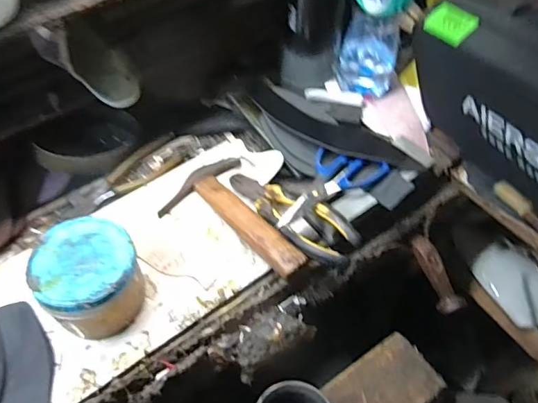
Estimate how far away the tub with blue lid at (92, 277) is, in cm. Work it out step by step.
Edges: (89, 215), (89, 339)
Physical size ~ 13.3 cm
Size in the image = 339 - 215 = 124 px
Focal length ~ 460 px
Distance from the camera = focal length * physical size / size in the image = 460 * 13.3 / 124 = 49.3 cm
